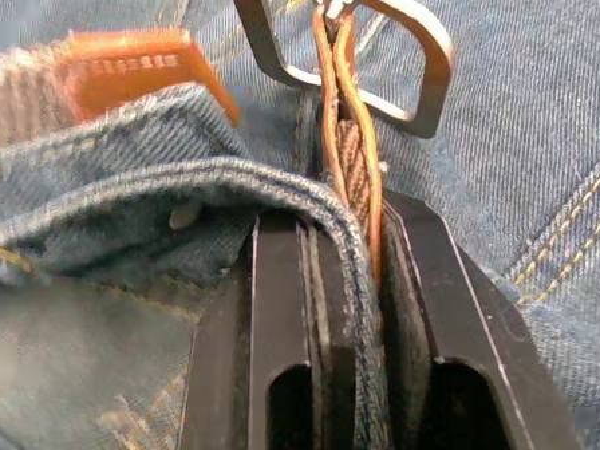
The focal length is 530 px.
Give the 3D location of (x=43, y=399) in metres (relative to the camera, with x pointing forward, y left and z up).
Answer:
(0.105, 0.052, -0.035)

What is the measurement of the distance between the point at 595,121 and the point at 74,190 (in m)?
0.108

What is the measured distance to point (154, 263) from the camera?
0.312ft

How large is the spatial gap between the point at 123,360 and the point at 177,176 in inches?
1.89

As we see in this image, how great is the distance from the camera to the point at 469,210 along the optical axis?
11.1cm

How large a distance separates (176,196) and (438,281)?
0.041 metres

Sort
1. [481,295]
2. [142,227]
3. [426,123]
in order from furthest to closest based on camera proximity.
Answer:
[426,123] → [142,227] → [481,295]

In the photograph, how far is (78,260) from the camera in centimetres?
9.0

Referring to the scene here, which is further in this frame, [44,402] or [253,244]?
[44,402]

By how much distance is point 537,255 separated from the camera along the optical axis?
0.103 m

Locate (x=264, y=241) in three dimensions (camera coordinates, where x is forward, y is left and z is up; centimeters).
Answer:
(6.7, 0.5, -0.2)

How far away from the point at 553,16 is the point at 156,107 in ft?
0.340

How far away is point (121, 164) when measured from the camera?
0.283 feet

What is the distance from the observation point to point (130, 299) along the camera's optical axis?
109 millimetres

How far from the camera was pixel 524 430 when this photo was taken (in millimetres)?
53

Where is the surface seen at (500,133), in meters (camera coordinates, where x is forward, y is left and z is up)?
(0.119, -0.045, 0.021)

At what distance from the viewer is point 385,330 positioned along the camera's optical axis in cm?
6.6

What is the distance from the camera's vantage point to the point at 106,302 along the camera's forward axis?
0.111 metres

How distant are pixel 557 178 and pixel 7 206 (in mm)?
110

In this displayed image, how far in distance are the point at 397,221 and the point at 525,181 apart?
5.4 centimetres

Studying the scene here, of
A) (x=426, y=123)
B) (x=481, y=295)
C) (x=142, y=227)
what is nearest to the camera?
(x=481, y=295)

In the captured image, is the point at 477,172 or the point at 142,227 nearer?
the point at 142,227

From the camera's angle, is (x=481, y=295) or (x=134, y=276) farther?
(x=134, y=276)
